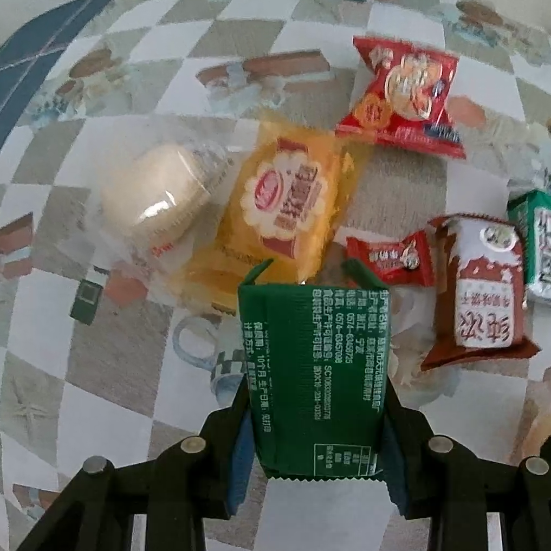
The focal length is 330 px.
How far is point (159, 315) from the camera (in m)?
0.162
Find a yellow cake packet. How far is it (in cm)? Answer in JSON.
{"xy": [293, 188], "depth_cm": 13.4}
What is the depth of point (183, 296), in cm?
16.3
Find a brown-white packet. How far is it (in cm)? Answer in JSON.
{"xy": [483, 280], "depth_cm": 14.1}
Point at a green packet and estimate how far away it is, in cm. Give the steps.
Location: (315, 342)
Endpoints: (246, 369), (387, 369)
Size in the image = 387 - 246 = 141 px
True size ≈ 3.8 cm
Distance from the camera = focal length · true size / size in the image = 330 · 3.8 / 141 = 8.9 cm
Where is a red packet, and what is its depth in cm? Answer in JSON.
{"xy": [402, 109], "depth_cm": 15.4}
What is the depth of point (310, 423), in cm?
9.2
